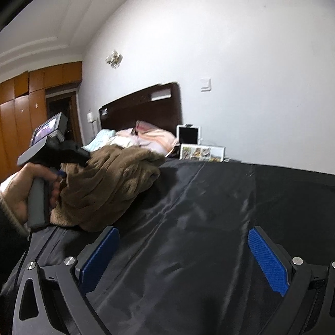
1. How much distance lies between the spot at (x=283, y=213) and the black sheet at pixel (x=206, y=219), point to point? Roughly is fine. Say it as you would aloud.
Fifteen centimetres.
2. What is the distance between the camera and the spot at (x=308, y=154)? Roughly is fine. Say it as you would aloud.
Sixty-five centimetres.
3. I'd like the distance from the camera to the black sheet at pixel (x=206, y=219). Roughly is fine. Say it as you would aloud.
Twenty-six centimetres.
